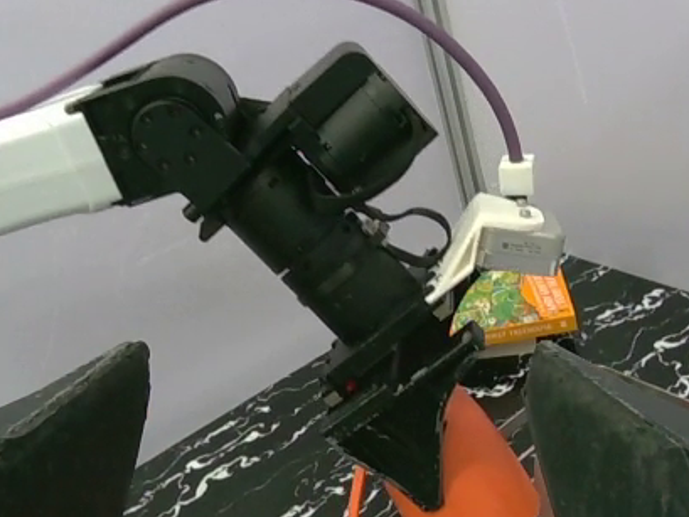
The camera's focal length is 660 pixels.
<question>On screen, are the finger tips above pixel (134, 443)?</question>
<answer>yes</answer>
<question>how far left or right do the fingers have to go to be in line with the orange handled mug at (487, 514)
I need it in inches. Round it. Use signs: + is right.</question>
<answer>4</answer>
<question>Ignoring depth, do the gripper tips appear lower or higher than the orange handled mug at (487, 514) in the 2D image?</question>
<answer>higher</answer>
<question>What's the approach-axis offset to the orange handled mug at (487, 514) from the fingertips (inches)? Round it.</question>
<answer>2</answer>
